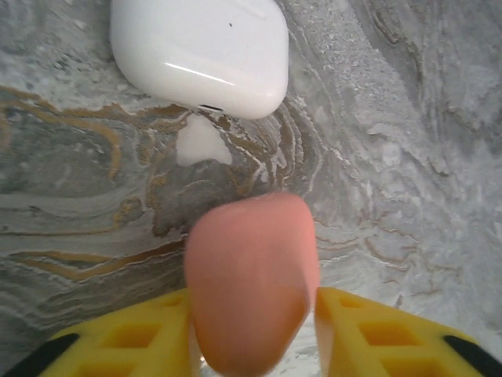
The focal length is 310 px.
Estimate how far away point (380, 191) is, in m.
0.18
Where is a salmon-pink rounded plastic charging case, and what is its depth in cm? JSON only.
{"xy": [251, 259], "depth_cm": 7.9}
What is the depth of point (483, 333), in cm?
27.3
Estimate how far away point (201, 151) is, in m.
0.11
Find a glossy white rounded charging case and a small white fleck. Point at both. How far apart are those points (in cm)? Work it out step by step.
Glossy white rounded charging case: at (200, 51), depth ≈ 8.4 cm
Small white fleck: at (203, 143), depth ≈ 10.6 cm
Gap across the image ≈ 2.2 cm
Depth gap = 10.6 - 8.4 = 2.2 cm
Total distance = √(gap across the image² + depth gap²) = √(2.2² + 2.2²) = 3.1 cm
